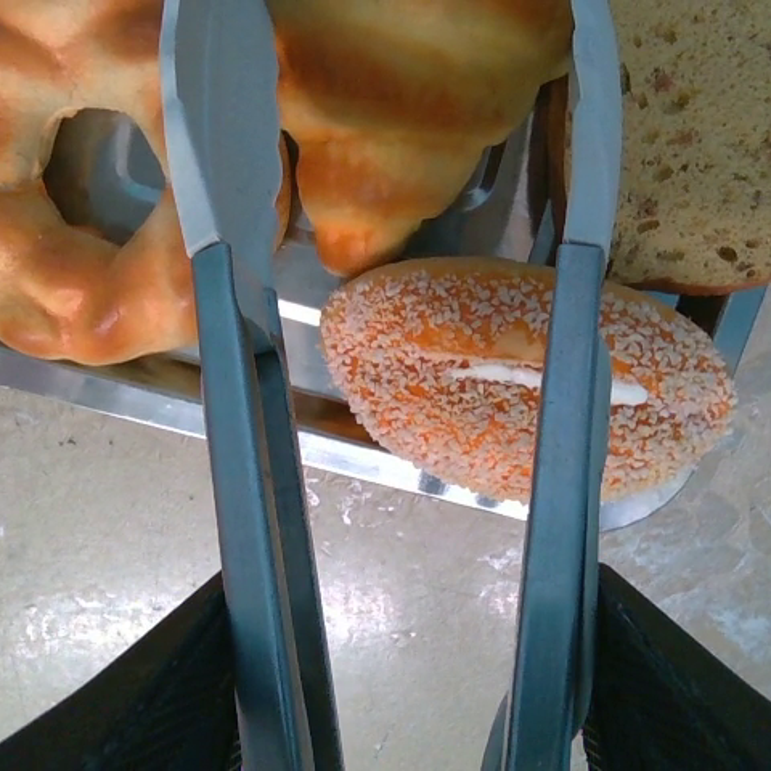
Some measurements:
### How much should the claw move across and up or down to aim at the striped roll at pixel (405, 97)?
0.3 cm left; 6.4 cm up

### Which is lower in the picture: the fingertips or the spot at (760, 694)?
The spot at (760, 694)

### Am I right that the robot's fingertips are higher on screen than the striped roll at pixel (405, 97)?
No

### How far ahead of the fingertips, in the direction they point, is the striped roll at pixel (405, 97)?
Approx. 8.7 cm

